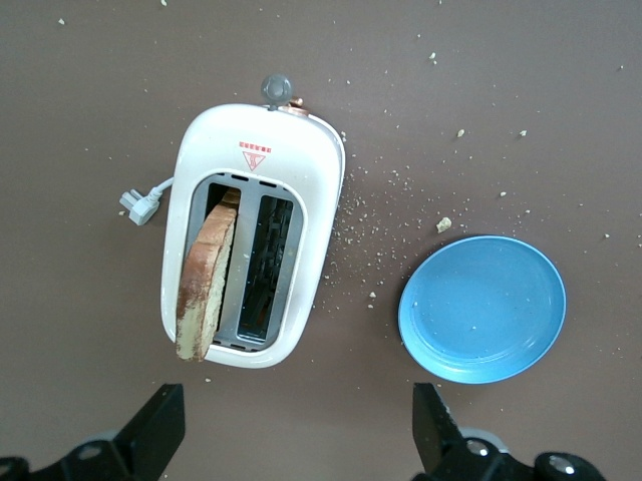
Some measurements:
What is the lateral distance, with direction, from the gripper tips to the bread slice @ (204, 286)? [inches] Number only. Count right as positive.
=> -2.6
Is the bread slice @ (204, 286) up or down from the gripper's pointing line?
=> up
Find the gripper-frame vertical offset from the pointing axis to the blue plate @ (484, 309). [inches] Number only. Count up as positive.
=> -1.8
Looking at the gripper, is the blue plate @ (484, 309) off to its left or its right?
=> right
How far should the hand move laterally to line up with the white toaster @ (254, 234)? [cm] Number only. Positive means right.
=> -4.5
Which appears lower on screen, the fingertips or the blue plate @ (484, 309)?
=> the fingertips
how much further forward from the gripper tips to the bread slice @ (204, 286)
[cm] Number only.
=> 8.4
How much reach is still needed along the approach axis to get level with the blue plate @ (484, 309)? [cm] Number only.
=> 31.5
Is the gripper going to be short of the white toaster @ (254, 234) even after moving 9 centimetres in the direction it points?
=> yes
